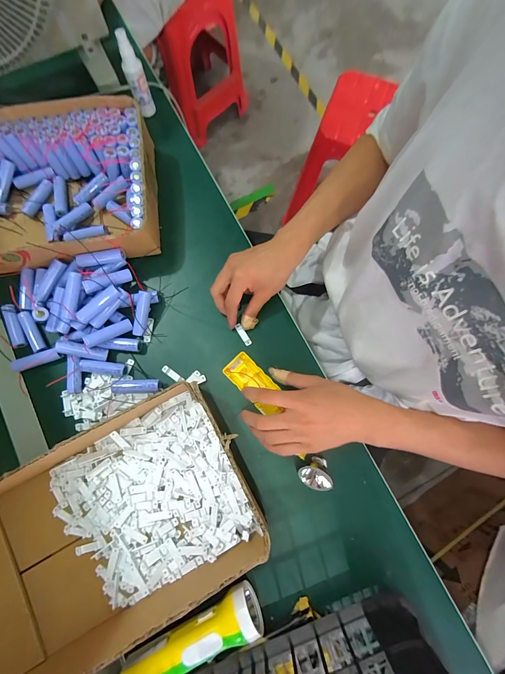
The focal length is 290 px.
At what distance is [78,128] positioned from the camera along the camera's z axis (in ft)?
1.385

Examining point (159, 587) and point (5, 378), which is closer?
point (159, 587)

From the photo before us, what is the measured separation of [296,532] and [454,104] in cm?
48.6

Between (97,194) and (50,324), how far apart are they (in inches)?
8.57

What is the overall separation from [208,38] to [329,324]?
66.22 inches

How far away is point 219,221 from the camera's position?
497mm

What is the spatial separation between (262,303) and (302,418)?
174mm

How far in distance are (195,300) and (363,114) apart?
2.923ft

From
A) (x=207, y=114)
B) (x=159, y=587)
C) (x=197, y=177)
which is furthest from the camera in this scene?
(x=207, y=114)

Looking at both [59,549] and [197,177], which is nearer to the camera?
[59,549]

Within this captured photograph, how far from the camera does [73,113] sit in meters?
0.427

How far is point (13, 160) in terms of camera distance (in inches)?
17.79

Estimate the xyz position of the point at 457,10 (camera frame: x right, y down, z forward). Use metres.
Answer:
(0.164, -0.261, 0.232)

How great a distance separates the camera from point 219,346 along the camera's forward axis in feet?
1.447

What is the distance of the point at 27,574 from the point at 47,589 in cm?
3.3

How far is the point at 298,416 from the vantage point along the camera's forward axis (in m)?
0.329

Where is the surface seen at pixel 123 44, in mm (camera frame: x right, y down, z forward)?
(-188, -426, 422)

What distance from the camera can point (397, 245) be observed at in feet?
1.015

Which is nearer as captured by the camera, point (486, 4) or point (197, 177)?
point (486, 4)

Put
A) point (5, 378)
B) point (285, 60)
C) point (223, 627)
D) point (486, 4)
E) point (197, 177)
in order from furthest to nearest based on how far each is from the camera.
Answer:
1. point (285, 60)
2. point (197, 177)
3. point (5, 378)
4. point (223, 627)
5. point (486, 4)

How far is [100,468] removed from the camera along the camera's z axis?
392 millimetres

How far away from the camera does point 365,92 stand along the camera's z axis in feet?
2.961

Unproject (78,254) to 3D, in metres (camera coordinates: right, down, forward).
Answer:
(-0.251, -0.119, 0.417)
